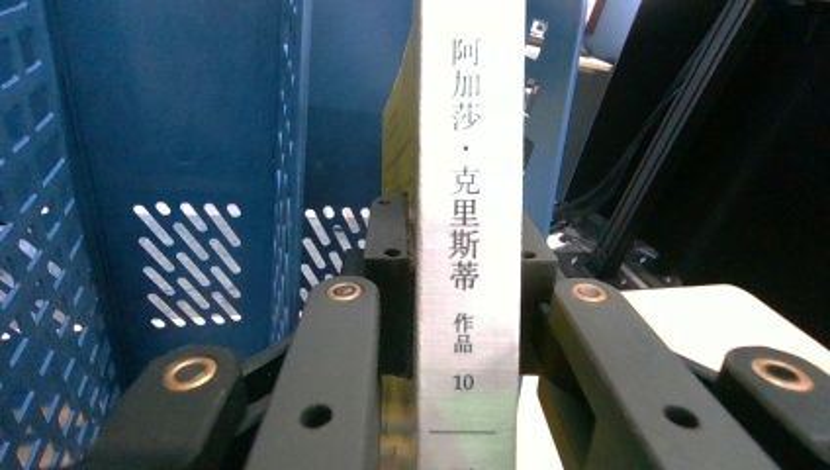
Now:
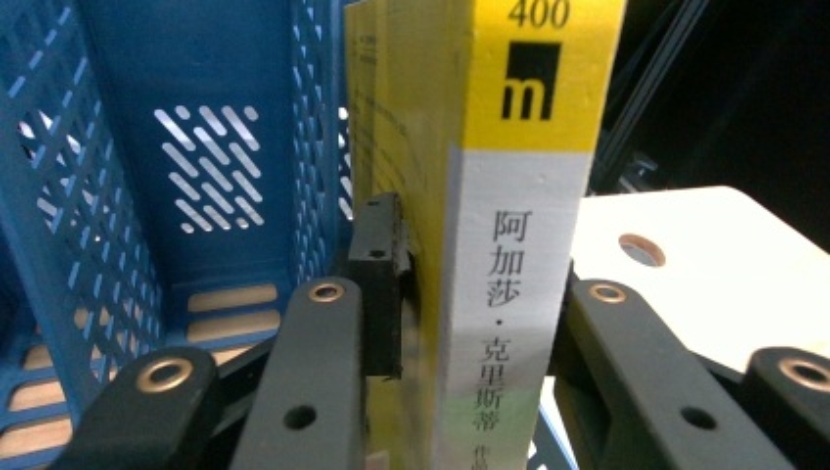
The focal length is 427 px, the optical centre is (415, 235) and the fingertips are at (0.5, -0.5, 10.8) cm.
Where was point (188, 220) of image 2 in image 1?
[160, 315]
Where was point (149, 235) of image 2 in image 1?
[113, 332]
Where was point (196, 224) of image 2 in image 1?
[168, 319]
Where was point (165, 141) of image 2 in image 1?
[142, 236]
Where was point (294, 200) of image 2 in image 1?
[272, 299]
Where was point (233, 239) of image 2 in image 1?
[207, 335]
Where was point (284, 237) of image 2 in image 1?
[261, 335]
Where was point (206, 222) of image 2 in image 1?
[179, 317]
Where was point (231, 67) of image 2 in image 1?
[217, 167]
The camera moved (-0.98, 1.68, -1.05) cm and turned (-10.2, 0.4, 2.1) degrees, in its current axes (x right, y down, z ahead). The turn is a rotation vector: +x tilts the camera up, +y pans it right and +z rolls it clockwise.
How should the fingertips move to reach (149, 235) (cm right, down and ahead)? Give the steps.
Match in image 1: (113, 332)
Lens distortion: small
With the camera's turn undone = (113, 332) rotated by (10.2, -0.4, -2.1) degrees = (119, 265)
Disparity in x = 119 - 149 = -30 px
Pixels from centre = 119 - 415 = -296 px
Depth = (focal length * move right - pixels from centre * move ahead) / disparity = (427 * (-0.98) - (-296) * (-1.05)) / (-30) = (-418.46 - 310.8) / (-30) = -729.26 / (-30) = 24.3 cm
Right of the camera: about -15.3 cm
Down from the camera: about 0.0 cm
From the fingertips = (right, down, depth) - fingertips = (-15.3, 0.0, 24.3) - (0.5, -0.5, 10.8) = (-15.8, 0.5, 13.5) cm
Between the fingers? no
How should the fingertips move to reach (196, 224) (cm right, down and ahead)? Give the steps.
Match in image 1: (168, 319)
Lens distortion: small
With the camera's turn undone = (168, 319) rotated by (10.2, -0.4, -2.1) degrees = (171, 251)
Disparity in y = 251 - 224 = 27 px
Pixels from centre = 251 - 235 = 16 px
Depth = (focal length * move down - pixels from centre * move ahead) / disparity = (427 * 1.68 - 16 * (-1.05)) / 27 = (717.36 - (-16.8)) / 27 = 734.16 / 27 = 27.2 cm
Right of the camera = (x - centre x) * depth / focal length = (196 - 415) * 27.2 / 427 = -14.0 cm
Down from the camera = (y - centre y) * depth / focal length = (224 - 235) * 27.2 / 427 = -0.7 cm
From the fingertips = (right, down, depth) - fingertips = (-14.0, -0.7, 27.2) - (0.5, -0.5, 10.8) = (-14.5, -0.2, 16.4) cm
Between the fingers? no
